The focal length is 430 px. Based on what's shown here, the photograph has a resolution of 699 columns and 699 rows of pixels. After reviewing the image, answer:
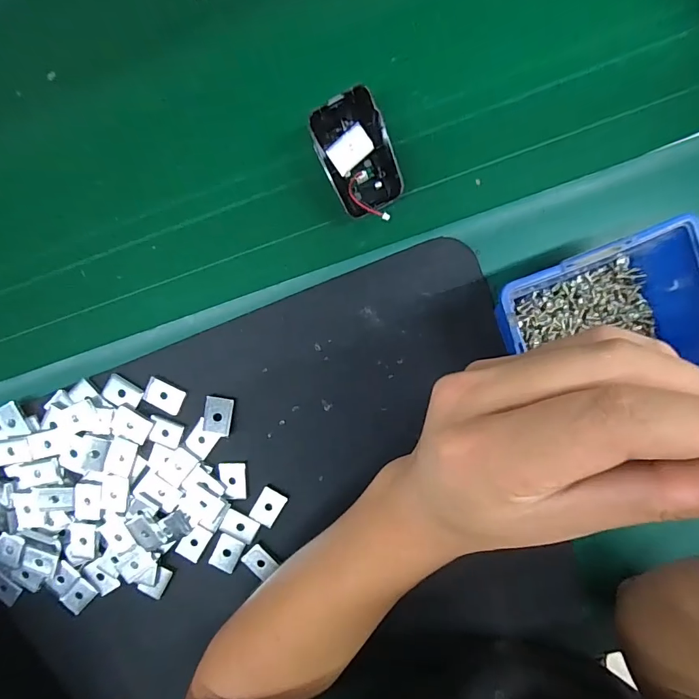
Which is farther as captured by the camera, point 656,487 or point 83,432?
point 83,432

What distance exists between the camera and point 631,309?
0.970ft

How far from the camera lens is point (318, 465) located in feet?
1.024

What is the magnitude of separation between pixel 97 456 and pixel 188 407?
0.256 ft

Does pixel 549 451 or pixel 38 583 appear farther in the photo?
pixel 38 583

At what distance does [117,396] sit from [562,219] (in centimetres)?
34.0

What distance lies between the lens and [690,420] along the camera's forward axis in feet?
0.351

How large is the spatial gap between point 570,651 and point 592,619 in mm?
28

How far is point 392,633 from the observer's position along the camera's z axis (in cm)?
29.6

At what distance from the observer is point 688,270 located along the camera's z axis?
263 mm

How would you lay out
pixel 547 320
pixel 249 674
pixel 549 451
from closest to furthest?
pixel 549 451 → pixel 249 674 → pixel 547 320

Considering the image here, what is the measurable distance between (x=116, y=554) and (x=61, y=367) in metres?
0.153

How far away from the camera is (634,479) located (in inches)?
4.90

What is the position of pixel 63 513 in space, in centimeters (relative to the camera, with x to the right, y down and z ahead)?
(-22.4, 12.8, 30.5)

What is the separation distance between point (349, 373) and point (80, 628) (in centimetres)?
29.9

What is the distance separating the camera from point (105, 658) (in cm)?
30.6

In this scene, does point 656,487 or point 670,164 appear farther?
point 670,164

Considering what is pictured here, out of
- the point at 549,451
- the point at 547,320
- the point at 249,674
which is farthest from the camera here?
the point at 547,320

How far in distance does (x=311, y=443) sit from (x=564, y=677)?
246 mm

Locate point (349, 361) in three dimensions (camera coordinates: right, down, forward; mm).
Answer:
(-1, 11, 311)

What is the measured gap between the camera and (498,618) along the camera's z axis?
0.312 meters

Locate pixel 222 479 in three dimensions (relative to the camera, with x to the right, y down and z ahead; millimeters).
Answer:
(-96, 99, 305)

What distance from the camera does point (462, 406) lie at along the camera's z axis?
0.455 ft
